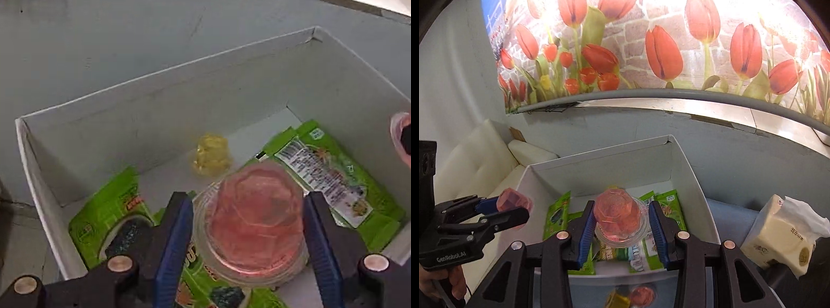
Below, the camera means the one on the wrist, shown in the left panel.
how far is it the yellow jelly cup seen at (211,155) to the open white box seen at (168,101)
Just about 8.0cm.
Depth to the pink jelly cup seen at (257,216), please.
Around 10.2cm.
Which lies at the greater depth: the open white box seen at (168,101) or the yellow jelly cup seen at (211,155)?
The yellow jelly cup sits farther back.
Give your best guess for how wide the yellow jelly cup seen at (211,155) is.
Somewhere near 4.0cm.
